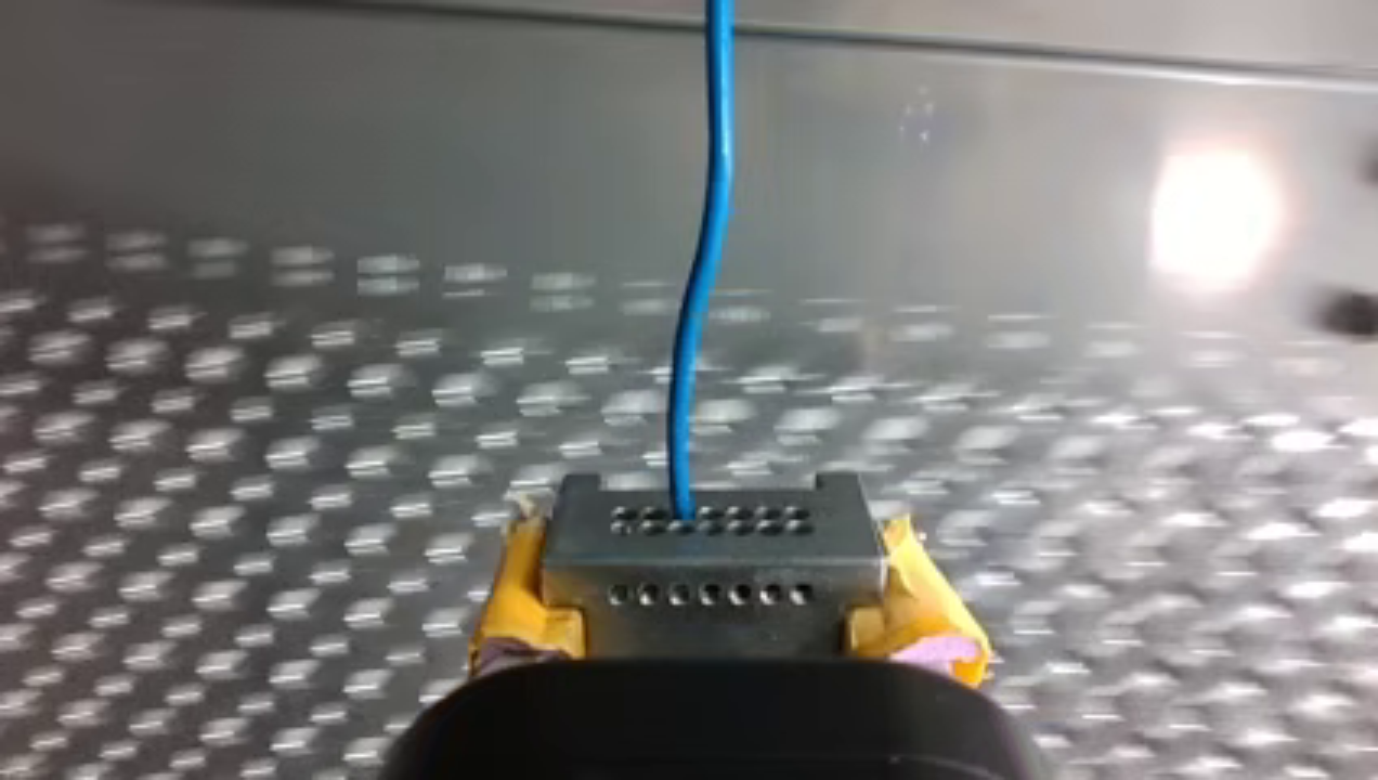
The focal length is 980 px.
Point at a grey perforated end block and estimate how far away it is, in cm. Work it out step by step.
Location: (739, 580)
Opposite edges: (544, 565), (882, 565)
Span in pixels = 882 - 544 = 338 px
Physical span: about 4.4 cm
Distance from the camera = focal length * physical span / span in pixels = 980 * 4.4 / 338 = 12.8 cm
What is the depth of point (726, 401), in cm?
22.0
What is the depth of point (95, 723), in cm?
26.4
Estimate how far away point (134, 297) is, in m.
0.23
